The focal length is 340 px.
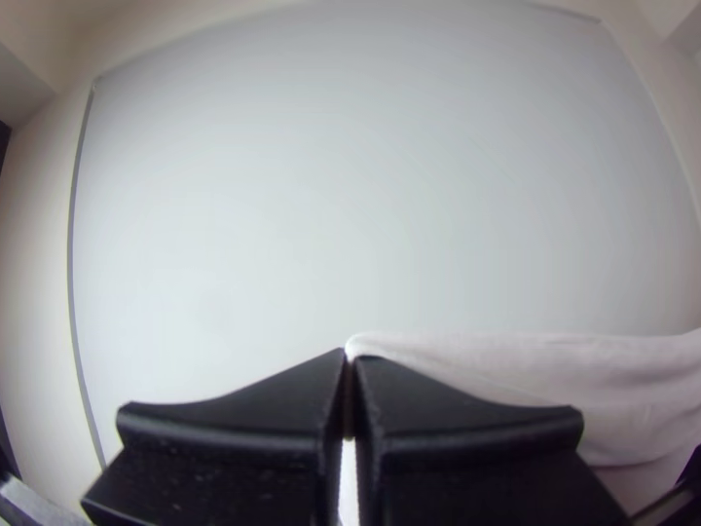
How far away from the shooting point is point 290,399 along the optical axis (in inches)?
2.27

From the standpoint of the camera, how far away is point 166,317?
2.037ft

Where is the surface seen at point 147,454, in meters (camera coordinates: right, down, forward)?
(-0.031, 0.029, 0.038)

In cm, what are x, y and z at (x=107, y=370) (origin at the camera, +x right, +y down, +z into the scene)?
(-56.4, 24.7, 60.2)

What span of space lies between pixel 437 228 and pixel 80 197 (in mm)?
905

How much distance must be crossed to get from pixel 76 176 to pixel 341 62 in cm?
78.6

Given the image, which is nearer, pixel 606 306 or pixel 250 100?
pixel 606 306

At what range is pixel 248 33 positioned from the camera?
2.439 ft

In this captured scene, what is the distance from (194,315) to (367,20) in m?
0.841

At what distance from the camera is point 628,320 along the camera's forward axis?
578mm

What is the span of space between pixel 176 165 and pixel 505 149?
2.425 feet

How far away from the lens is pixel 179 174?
67.5 cm

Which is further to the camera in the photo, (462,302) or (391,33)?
(391,33)

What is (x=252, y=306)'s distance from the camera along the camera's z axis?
24.32 inches

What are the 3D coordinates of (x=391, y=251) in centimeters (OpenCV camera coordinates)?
(7.7, -2.1, 62.0)

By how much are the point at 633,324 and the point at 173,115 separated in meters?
1.234

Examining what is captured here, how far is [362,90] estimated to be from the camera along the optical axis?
68.6 cm

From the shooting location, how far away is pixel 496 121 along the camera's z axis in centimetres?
66.2

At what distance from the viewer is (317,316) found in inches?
23.94

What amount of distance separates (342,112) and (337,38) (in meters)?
0.252
